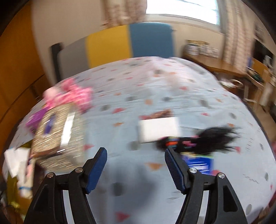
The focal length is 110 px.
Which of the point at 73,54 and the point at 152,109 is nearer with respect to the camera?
the point at 152,109

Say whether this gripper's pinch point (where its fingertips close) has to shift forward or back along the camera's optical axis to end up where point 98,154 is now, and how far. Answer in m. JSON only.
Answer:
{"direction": "back", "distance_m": 0.032}

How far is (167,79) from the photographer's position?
0.428 m

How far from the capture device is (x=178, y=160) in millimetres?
87

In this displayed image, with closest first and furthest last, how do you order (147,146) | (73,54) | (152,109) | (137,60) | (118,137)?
(147,146), (118,137), (152,109), (137,60), (73,54)

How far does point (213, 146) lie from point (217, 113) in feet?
0.579

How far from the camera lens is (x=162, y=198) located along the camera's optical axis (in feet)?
0.532

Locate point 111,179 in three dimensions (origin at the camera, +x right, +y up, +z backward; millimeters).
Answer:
(-54, -129, -203)

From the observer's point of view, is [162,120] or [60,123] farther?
[162,120]

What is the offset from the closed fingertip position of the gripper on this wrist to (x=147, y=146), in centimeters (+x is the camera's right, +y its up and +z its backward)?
(2.8, -2.8, -12.8)

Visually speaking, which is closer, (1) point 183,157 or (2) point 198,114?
(1) point 183,157

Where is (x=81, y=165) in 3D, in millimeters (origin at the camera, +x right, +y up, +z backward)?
(-124, -103, -203)

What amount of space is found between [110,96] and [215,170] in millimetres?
450

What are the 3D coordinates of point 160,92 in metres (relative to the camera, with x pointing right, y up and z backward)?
(0.095, 0.105, -0.387)

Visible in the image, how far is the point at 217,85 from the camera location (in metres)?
0.439

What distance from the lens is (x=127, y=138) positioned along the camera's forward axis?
10.92 inches

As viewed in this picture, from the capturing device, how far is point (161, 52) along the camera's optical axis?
73.1 centimetres

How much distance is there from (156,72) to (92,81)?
0.376 metres

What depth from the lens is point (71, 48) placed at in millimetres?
710

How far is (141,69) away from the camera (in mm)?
516

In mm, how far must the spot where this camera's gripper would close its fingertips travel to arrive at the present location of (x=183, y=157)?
125

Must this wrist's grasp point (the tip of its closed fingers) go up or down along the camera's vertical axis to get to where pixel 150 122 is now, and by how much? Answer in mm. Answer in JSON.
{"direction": "up", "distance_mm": 30}

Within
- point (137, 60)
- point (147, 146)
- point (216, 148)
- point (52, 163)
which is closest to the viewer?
point (52, 163)

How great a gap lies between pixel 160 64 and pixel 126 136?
441 mm

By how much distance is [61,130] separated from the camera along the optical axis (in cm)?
18.0

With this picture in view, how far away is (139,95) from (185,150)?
0.263 metres

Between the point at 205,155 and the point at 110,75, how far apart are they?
0.626 m
